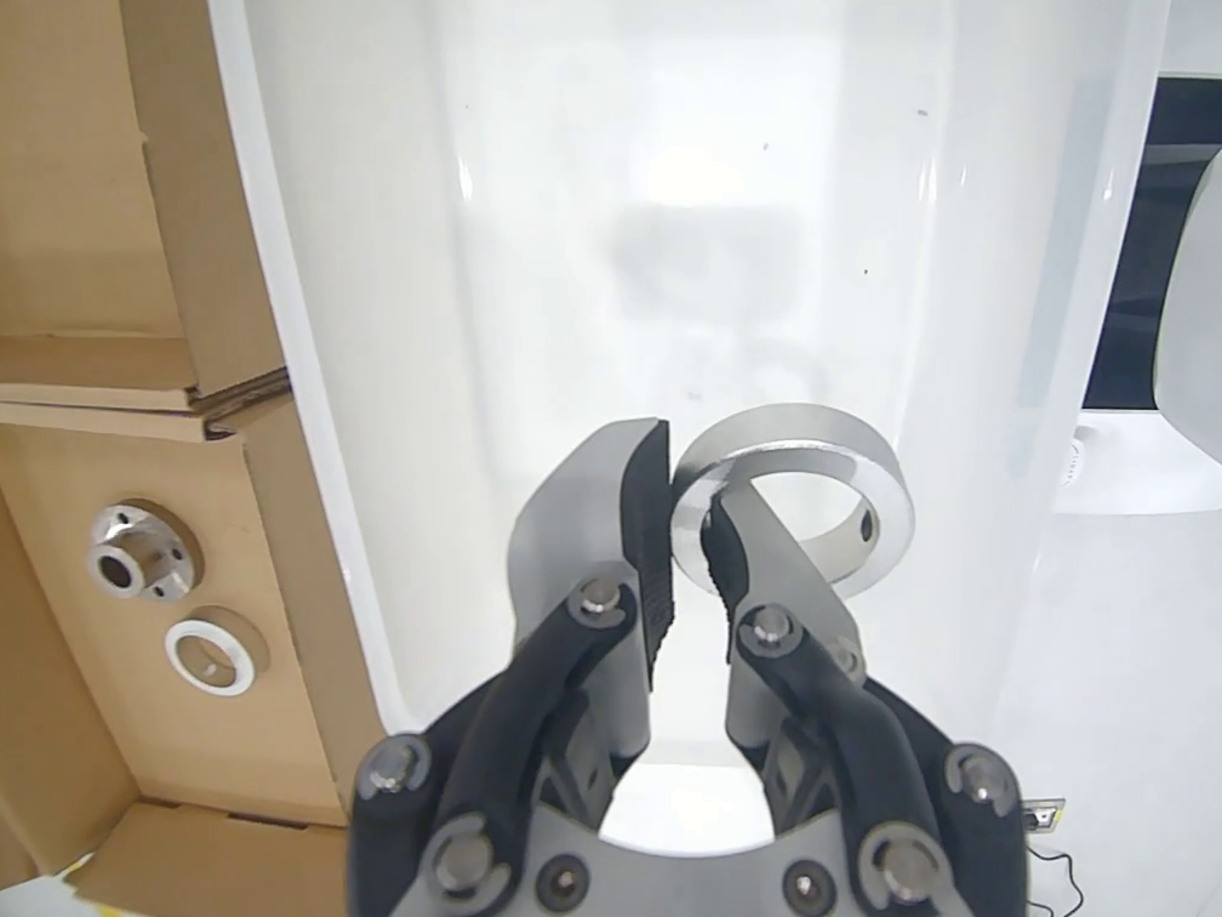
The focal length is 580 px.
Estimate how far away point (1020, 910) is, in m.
0.061
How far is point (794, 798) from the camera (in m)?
0.080
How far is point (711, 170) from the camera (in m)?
0.202
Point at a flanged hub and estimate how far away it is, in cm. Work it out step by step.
Pixel: (143, 550)
Opposite edges: (140, 597), (151, 505)
Span in the image = √((151 − 140)² + (597 − 505)²) = 93 px
Actual span ≈ 4.4 cm
Distance = focal length × actual span ÷ span in the image = 580 × 4.4 ÷ 93 = 27.4 cm
